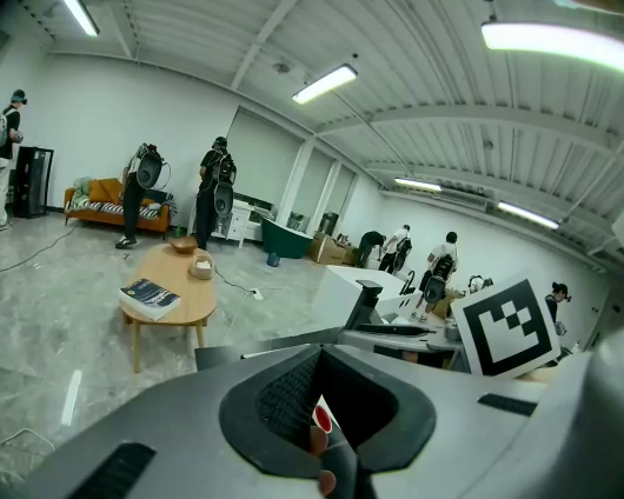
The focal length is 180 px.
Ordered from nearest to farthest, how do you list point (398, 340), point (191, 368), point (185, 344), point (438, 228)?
point (398, 340) < point (191, 368) < point (185, 344) < point (438, 228)

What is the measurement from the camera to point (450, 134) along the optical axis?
192.8 centimetres

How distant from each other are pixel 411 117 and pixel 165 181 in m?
3.825

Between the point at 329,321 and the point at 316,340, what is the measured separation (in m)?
1.420

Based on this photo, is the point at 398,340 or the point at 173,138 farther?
the point at 173,138

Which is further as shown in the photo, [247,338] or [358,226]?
[358,226]

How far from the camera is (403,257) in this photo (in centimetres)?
375.2

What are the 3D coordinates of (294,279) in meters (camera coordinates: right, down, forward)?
(-0.258, 0.451, 2.634)

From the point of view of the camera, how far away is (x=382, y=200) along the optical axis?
202.79 inches

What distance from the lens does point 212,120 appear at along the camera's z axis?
98.84 inches

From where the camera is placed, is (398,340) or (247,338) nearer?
(398,340)

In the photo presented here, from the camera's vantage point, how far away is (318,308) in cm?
187.6

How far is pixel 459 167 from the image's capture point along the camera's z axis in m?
2.571

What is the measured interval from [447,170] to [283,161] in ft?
11.067

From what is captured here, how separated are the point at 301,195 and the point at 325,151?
3.985ft

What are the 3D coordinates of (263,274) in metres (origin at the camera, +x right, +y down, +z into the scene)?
(-0.681, 0.349, 2.409)

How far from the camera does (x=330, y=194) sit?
4.445m

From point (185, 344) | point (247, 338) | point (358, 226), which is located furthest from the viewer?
point (358, 226)

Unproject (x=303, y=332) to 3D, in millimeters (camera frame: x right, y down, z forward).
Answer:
(-84, 763, 1529)

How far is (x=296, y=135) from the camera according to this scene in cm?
351.4

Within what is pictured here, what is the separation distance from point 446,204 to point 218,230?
193.22 inches

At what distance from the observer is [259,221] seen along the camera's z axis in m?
3.741

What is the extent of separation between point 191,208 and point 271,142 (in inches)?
79.63
